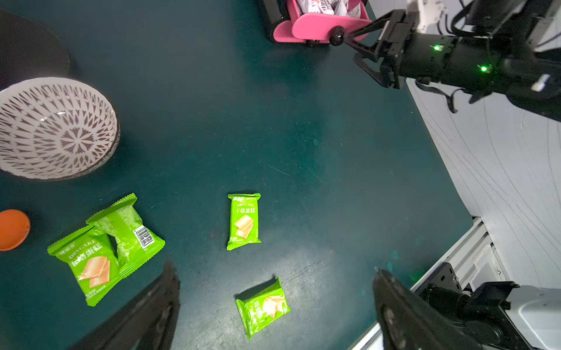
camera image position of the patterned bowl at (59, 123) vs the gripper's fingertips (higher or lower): higher
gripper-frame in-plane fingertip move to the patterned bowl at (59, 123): 10.8 inches to the left and 1.0 inches up
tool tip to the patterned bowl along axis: 7.2 inches
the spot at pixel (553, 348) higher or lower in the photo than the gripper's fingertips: lower
